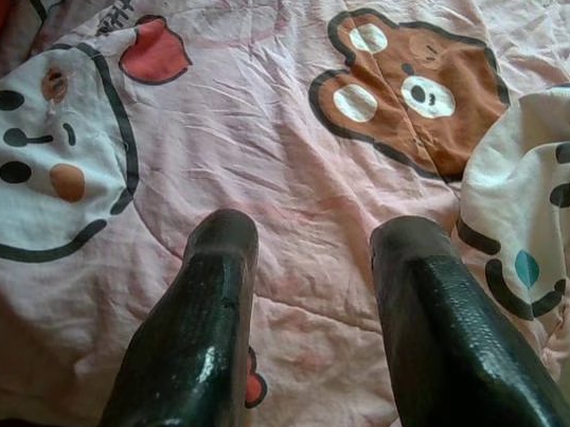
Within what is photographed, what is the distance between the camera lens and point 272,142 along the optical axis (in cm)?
37.1

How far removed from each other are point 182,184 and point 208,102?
0.09 metres

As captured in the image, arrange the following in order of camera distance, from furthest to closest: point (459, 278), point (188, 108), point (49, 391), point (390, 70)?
point (390, 70) → point (188, 108) → point (49, 391) → point (459, 278)

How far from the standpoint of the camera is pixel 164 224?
1.069ft

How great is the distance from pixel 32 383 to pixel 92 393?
0.154 feet

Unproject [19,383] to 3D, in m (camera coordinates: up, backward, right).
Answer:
(-0.124, -0.310, -0.194)

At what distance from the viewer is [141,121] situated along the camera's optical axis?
36.2 cm

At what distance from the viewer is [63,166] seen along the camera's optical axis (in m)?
0.33

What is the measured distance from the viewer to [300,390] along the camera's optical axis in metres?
0.29

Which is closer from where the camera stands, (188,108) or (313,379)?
(313,379)

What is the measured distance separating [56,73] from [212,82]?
12.9 cm

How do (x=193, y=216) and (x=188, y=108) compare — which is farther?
(x=188, y=108)

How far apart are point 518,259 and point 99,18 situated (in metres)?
0.40

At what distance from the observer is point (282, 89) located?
0.40m

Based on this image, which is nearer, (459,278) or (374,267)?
(459,278)

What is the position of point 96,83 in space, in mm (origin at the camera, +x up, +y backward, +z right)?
(110, -358, -159)

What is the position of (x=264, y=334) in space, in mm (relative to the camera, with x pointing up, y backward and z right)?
(-85, -303, -15)

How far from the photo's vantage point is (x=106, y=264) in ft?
1.01

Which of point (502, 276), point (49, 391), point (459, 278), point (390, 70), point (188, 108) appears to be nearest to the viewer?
point (459, 278)

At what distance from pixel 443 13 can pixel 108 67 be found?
1.179ft

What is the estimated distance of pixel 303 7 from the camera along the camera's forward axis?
0.45 meters

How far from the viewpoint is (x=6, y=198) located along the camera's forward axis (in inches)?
12.40

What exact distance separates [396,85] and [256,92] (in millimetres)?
140
